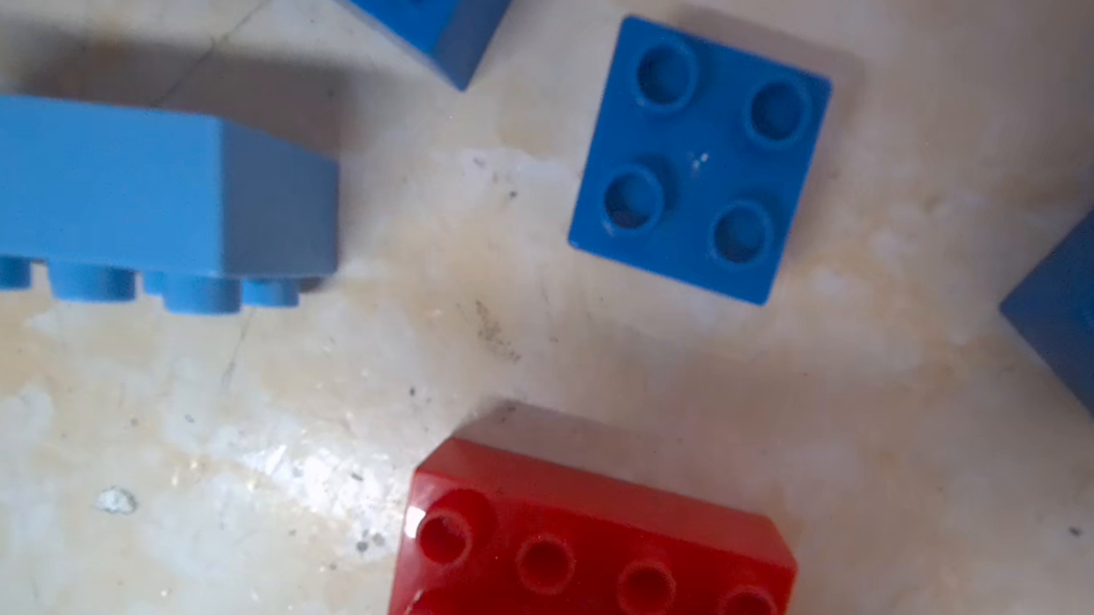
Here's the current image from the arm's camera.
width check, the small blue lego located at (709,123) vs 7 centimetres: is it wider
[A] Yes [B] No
B
